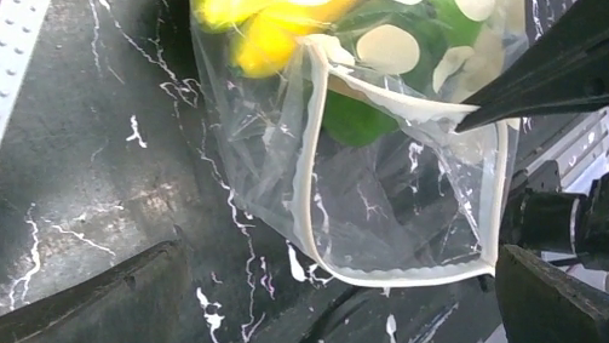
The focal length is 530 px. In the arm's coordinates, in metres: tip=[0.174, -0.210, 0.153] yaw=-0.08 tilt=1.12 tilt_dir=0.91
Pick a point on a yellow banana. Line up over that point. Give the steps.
Yellow banana: at (308, 5)
Spot straight below the gripper: (115, 224)
Offset right in the picture ≈ 0.047 m
Offset up in the picture ≈ 0.094 m
Picture right, in the arm's axes = (cos(yaw), sin(yaw)) = (cos(-0.08), sin(-0.08)) = (0.997, -0.080)
Picture up, in the arm's axes = (-sin(yaw), cos(yaw)) = (0.080, 0.997)
Move = offset right × picture right + offset up × picture up = 0.047 × (0.997, -0.080) + 0.094 × (0.080, 0.997) = (0.054, 0.090) m
Goal = tip + move = (0.174, -0.210) + (0.054, 0.090) = (0.228, -0.120) m
Length of the move = √(0.054² + 0.090²) = 0.105 m
Lined up before moving (within 0.02 m)? 0.105 ≥ 0.02, so no
